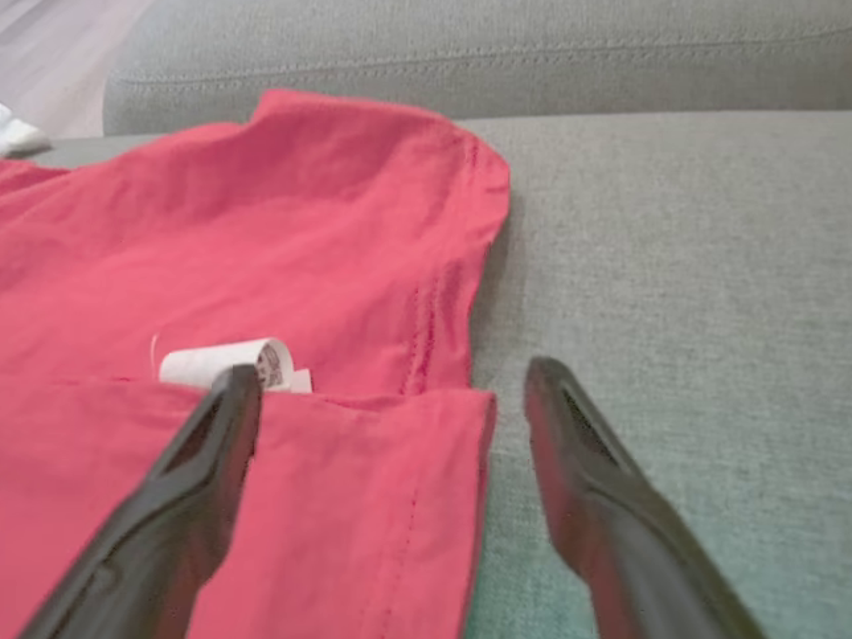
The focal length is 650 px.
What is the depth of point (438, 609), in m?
0.115
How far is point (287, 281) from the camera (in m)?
0.197
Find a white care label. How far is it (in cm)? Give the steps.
Pixel: (189, 367)
Endpoints: (163, 360), (293, 366)
Size in pixels = sqrt((293 - 163)^2 + (366 - 360)^2) = 130 px
Real size: about 3.2 cm
Depth = focal length * real size / size in pixels = 650 * 3.2 / 130 = 16.0 cm
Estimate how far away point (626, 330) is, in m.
0.170
